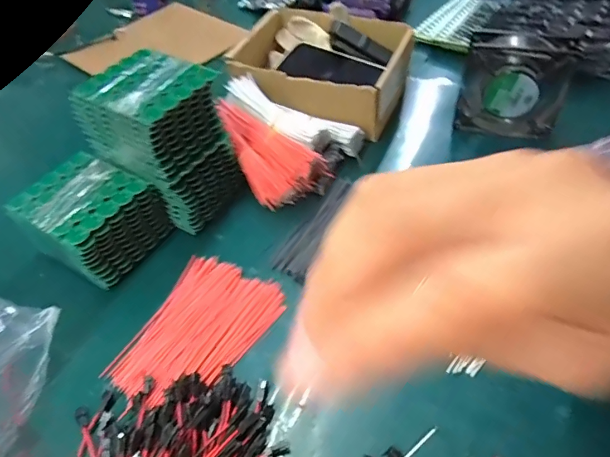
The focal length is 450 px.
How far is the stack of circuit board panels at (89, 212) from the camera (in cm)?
47.1
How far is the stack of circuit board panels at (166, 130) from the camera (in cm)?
48.7
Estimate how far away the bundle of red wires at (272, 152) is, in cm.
53.7
